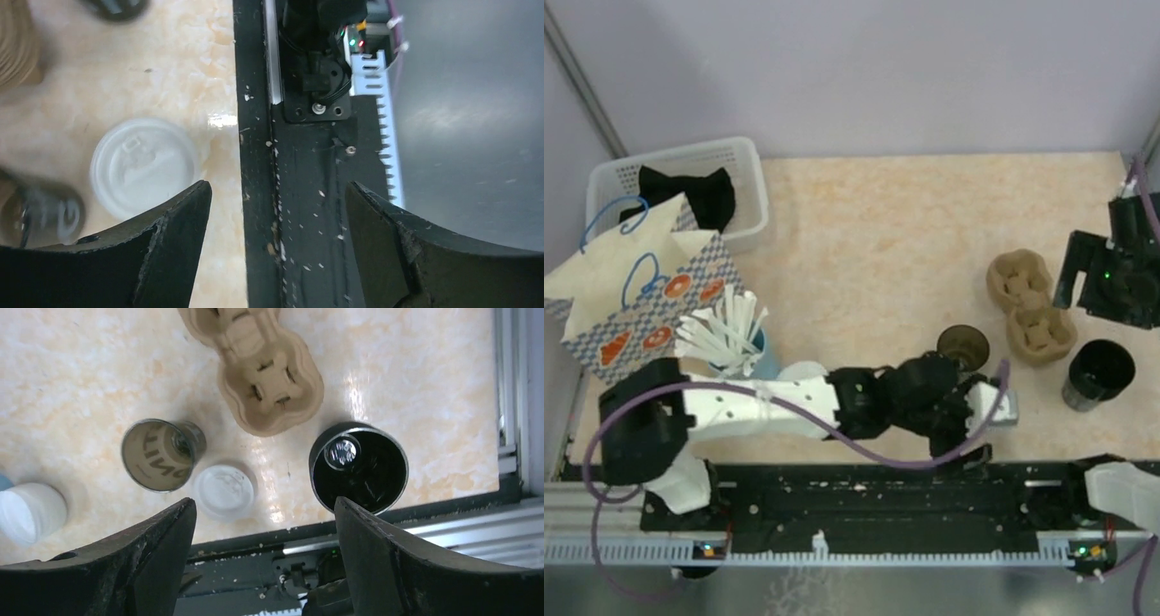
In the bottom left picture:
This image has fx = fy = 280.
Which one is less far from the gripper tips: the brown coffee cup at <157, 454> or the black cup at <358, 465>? The black cup is the closer one.
